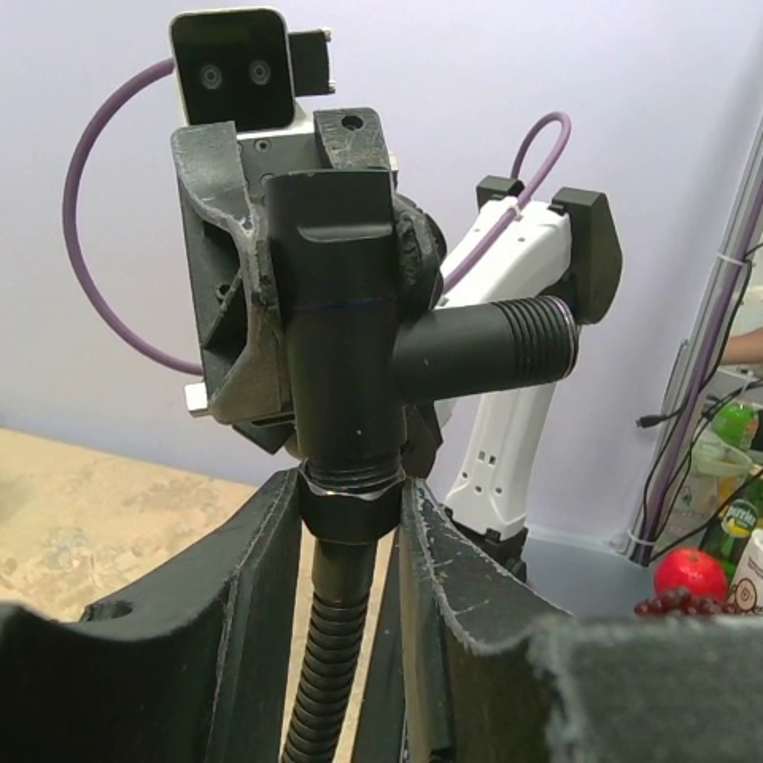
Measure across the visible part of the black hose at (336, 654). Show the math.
Physical size ≈ 1.3 cm
Edges: (305, 649), (359, 658)
Apparent size = √((359 − 305)² + (658 − 649)²) = 55 px
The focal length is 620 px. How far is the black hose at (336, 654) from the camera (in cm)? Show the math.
Distance = focal length × physical size ÷ apparent size = 620 × 1.3 ÷ 55 = 14.7 cm
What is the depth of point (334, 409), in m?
0.123
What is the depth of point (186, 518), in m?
0.755
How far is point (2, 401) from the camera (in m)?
0.946
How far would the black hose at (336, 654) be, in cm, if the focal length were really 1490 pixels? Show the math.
Distance = focal length × physical size ÷ apparent size = 1490 × 1.3 ÷ 55 = 35.2 cm
